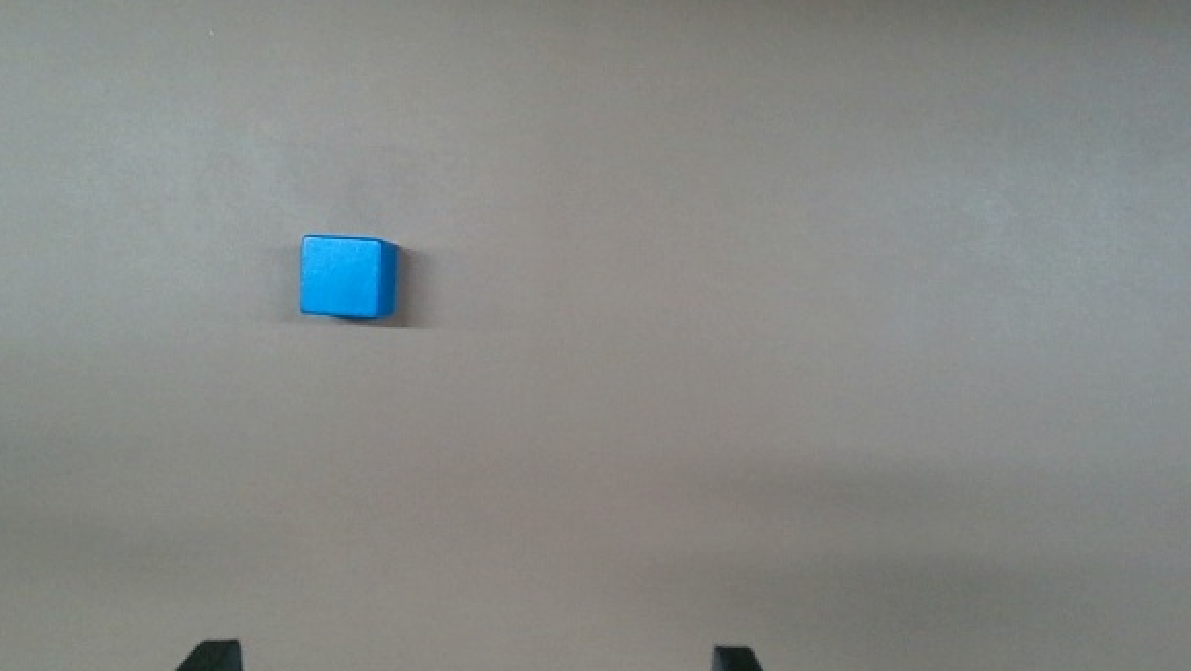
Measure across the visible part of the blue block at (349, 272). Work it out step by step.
Physical span ≈ 4.9 cm
Opposite edges: (347, 318), (351, 237)
Span in pixels = √((351 - 347)² + (318 - 237)²) = 81 px
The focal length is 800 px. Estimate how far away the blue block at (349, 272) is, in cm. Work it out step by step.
Depth = focal length × physical span / span in pixels = 800 × 4.9 / 81 = 48.4 cm
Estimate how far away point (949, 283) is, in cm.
53.0
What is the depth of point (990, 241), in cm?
52.6
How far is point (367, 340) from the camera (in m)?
0.545
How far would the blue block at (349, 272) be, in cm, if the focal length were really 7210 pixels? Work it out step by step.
Depth = focal length × physical span / span in pixels = 7210 × 4.9 / 81 = 436.2 cm
